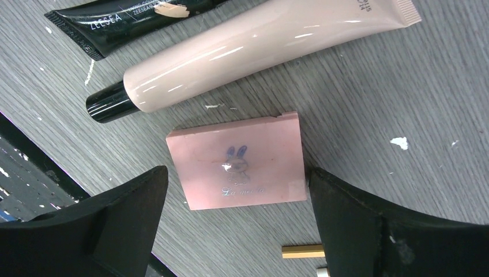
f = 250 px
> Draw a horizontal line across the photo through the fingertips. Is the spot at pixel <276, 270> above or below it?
Below.
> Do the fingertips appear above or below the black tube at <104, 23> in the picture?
Below.
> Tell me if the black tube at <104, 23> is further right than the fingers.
No.
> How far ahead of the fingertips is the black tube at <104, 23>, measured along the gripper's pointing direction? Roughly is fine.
3 cm.
